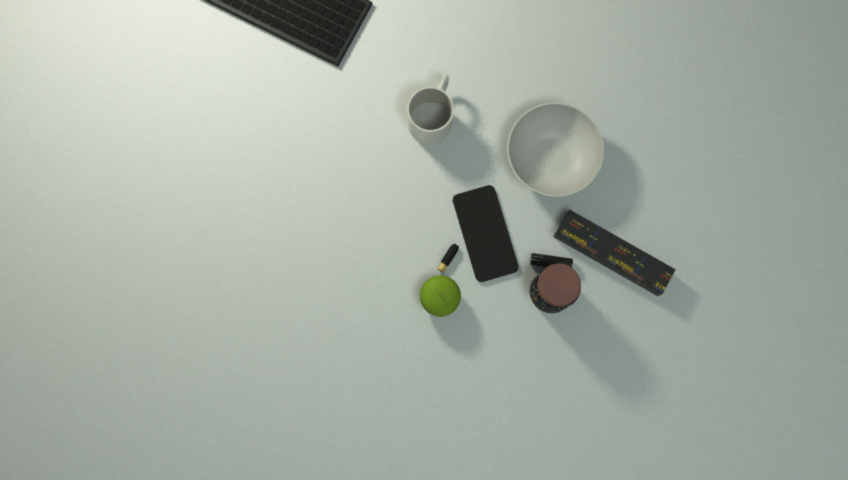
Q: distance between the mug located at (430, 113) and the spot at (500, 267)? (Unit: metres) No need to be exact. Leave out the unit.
0.3

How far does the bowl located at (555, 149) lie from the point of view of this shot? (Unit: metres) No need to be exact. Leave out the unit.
1.7

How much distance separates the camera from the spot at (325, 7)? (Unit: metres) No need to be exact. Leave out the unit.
1.7

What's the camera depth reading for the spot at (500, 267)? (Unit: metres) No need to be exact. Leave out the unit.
1.7

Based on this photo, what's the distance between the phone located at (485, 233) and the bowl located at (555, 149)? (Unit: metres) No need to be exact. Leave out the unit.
0.2

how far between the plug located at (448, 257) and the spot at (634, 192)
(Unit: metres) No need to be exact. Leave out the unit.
0.3

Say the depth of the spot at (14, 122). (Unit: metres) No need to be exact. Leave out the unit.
1.7

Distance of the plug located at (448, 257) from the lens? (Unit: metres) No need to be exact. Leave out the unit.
1.7

